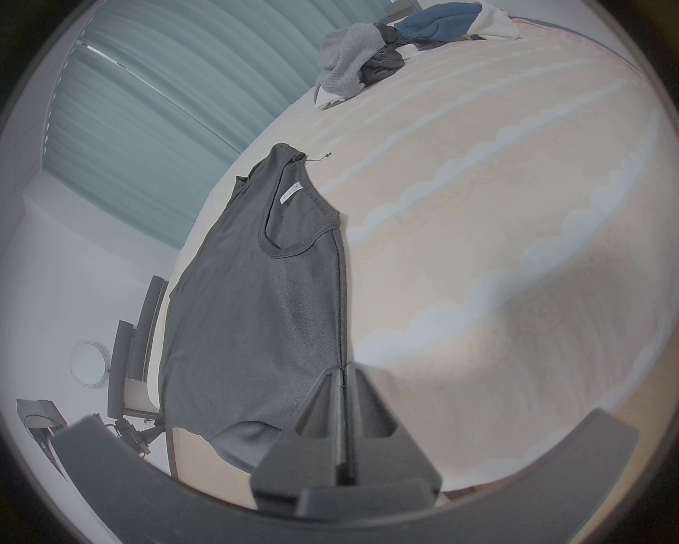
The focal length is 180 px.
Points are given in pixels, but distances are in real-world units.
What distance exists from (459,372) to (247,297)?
175 millimetres

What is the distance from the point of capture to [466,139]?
0.098 metres

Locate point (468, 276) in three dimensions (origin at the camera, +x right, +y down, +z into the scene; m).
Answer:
(0.060, 0.002, 0.074)

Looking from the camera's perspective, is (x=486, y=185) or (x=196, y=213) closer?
(x=486, y=185)

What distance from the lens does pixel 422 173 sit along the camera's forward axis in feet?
0.365

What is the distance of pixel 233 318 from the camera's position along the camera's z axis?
0.553ft

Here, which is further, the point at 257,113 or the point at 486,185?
the point at 257,113

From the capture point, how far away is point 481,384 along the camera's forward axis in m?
0.055

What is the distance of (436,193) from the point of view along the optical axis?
99 mm

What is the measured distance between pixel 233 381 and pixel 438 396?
0.523ft

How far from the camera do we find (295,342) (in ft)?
0.364

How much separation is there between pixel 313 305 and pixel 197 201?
218.1 cm

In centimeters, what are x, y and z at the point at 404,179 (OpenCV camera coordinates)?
(4.7, -6.6, 11.9)

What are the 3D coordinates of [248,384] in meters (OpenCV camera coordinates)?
(-0.073, 0.090, 0.123)

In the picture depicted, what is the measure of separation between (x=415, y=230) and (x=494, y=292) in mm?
53

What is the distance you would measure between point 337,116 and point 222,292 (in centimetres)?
32.5

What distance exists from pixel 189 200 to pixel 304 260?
2196 mm

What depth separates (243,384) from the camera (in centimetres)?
12.5

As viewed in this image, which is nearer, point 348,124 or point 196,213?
point 348,124

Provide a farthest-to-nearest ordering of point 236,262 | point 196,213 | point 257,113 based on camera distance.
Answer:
point 196,213
point 257,113
point 236,262

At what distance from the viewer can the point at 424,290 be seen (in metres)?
0.084

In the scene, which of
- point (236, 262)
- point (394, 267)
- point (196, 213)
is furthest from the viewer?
point (196, 213)

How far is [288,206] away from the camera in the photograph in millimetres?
189
